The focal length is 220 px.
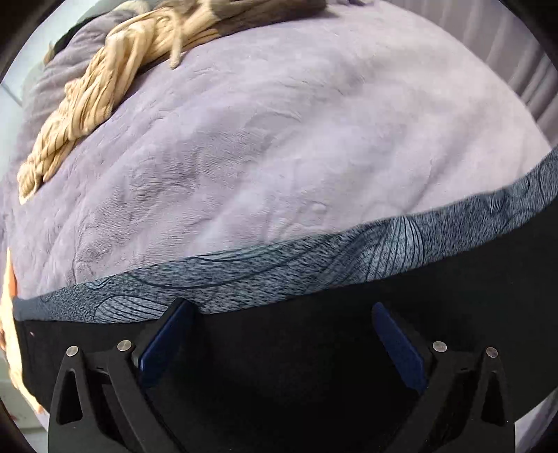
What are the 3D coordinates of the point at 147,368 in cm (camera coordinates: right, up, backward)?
(-4.8, -4.9, -5.6)

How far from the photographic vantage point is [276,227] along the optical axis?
0.12 m

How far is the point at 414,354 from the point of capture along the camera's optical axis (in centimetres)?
6.1

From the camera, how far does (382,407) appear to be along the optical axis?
8.6 cm

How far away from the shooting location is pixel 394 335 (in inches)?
3.09

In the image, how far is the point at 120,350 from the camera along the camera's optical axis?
5.7 centimetres

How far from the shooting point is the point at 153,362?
0.06 m

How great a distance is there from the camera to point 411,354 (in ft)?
0.21

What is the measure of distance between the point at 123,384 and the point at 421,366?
10.2cm

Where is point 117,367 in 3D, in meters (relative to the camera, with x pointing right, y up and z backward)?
(-0.056, -0.046, -0.047)

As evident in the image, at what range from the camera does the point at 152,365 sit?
2.37 inches

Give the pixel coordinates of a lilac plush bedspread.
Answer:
[279, 139]
